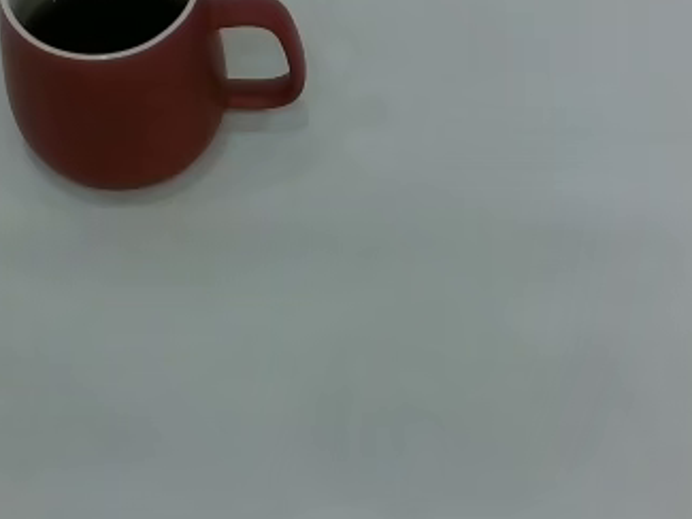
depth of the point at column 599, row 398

0.532 metres.

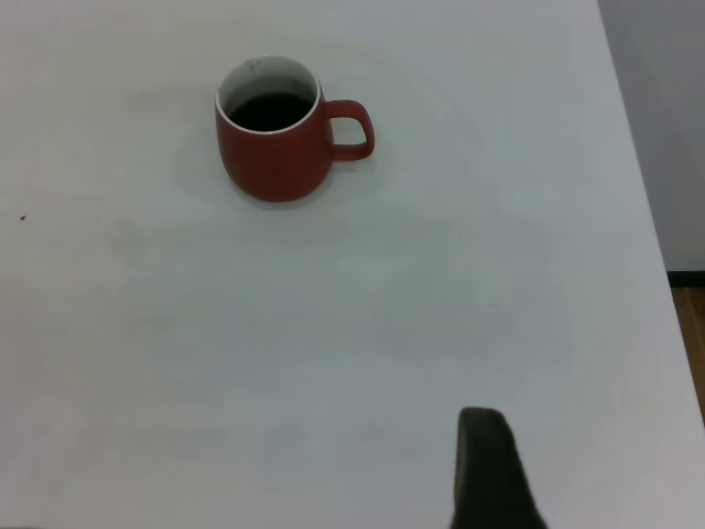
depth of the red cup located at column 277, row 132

0.490 metres.

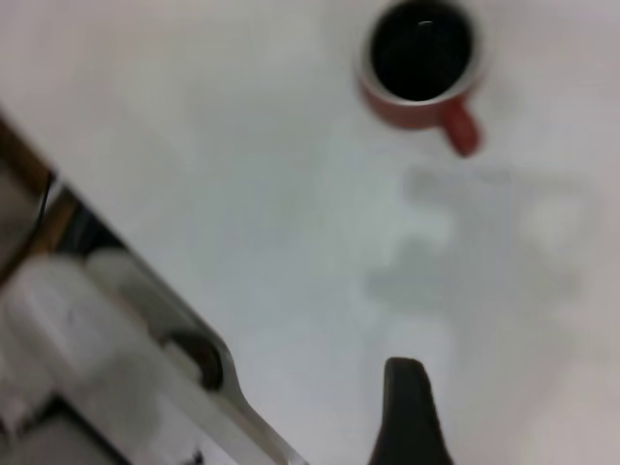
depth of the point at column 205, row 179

0.524 metres.

